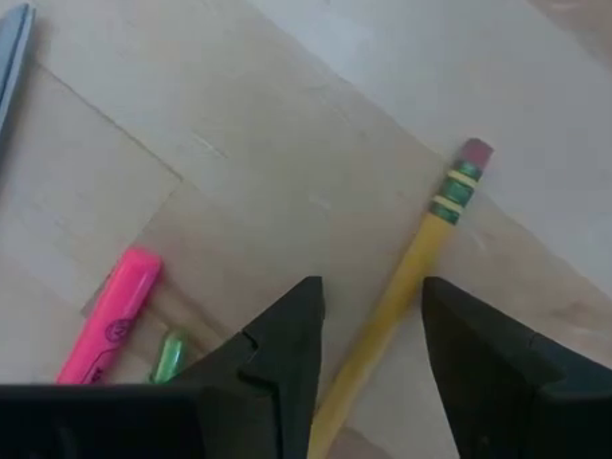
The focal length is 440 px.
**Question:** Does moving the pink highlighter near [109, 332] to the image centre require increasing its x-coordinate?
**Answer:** yes

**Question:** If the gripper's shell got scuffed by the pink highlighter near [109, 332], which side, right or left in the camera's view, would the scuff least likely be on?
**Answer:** right

